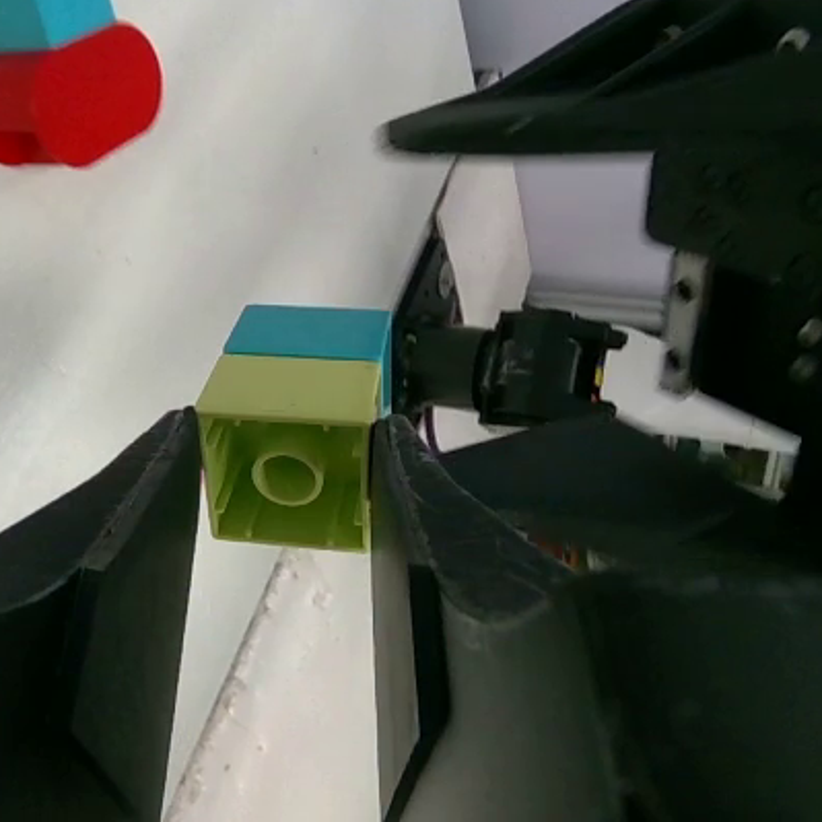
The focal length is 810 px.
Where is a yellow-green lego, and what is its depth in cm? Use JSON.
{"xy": [285, 421], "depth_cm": 13.9}
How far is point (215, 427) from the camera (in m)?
0.15
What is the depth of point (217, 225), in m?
0.38
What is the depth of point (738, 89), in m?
0.13
